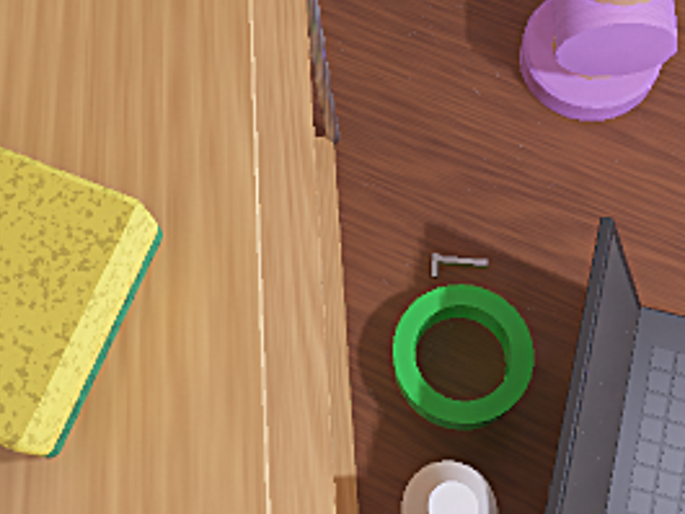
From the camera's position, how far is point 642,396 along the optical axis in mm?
811

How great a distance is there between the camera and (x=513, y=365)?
2.583ft

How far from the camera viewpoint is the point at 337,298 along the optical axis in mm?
852

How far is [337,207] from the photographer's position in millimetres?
874

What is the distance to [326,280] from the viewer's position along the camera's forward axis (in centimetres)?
85.7
